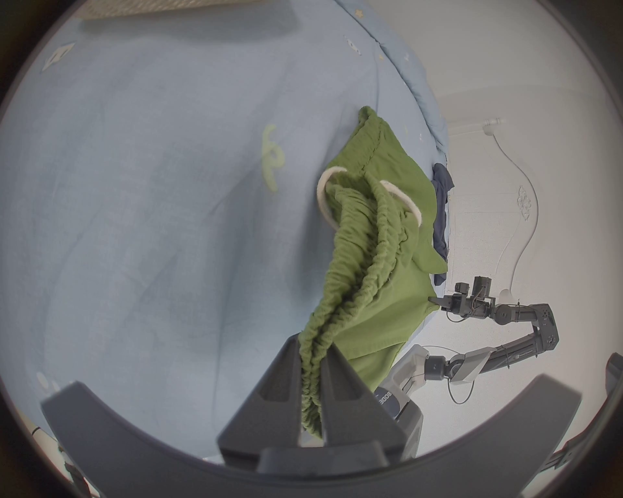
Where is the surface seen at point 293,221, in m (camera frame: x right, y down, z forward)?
(-0.013, -0.022, 0.130)

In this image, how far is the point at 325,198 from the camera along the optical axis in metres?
0.140

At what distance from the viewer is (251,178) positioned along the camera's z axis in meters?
0.105

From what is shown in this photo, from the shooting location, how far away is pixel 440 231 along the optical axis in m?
0.520

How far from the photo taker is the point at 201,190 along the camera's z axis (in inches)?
3.34

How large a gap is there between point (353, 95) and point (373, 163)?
0.384 feet

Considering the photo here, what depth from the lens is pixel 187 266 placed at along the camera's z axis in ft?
0.269

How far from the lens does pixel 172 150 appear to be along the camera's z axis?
7.0 centimetres

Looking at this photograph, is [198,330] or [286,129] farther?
[286,129]

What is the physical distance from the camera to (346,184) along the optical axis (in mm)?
130

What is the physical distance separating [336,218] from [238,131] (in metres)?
0.100

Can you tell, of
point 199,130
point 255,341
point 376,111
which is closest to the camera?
point 199,130

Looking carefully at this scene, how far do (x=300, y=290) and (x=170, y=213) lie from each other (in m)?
0.107

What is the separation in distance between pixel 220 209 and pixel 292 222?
0.178 feet

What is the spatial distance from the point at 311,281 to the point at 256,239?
61mm

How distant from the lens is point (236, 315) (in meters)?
0.102

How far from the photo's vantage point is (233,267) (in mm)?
101

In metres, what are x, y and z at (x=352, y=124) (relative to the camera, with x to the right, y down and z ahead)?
(0.052, -0.156, 0.178)

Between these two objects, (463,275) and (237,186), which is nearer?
(237,186)

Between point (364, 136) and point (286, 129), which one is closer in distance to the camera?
point (286, 129)

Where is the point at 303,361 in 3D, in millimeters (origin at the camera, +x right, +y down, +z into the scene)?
(-3, 51, 67)

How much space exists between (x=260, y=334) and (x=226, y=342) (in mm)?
25

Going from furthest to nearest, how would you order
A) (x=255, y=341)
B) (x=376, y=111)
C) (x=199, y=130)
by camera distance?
(x=376, y=111) → (x=255, y=341) → (x=199, y=130)
